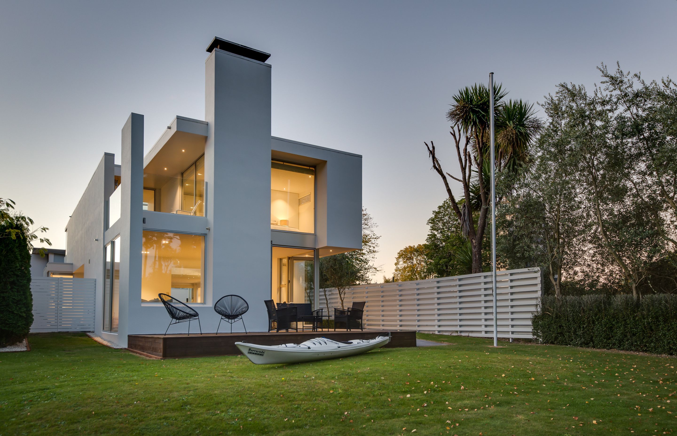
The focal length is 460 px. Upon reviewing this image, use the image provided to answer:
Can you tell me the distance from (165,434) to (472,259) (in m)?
15.6

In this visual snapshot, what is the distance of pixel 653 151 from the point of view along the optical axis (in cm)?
1054

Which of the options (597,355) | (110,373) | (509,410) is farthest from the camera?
(597,355)

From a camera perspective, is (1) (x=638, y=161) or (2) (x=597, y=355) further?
(1) (x=638, y=161)

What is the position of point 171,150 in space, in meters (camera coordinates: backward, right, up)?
(-13.06, -4.76, 1.91)

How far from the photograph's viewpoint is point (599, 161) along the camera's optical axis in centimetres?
1124

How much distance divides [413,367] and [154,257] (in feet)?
22.7

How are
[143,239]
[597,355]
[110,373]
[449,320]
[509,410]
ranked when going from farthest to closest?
[449,320]
[143,239]
[597,355]
[110,373]
[509,410]

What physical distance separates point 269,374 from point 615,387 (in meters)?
4.51

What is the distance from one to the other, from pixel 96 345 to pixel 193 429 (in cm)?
824

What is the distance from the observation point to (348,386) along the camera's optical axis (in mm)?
5582

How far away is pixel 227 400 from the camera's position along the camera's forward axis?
4.85 meters

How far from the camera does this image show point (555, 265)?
42.2 ft

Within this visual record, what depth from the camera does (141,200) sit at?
10523mm

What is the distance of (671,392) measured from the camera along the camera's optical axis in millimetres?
5633

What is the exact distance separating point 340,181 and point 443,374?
9002mm

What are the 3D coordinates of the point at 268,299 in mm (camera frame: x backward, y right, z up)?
(-11906, -1824, -2123)

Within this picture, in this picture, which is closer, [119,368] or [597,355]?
[119,368]

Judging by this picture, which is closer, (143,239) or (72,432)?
(72,432)

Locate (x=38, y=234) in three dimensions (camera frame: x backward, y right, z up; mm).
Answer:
(-8125, -5326, -298)

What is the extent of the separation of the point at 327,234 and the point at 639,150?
8.34 meters

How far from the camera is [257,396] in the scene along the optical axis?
505 centimetres

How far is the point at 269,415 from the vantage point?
4.52 meters
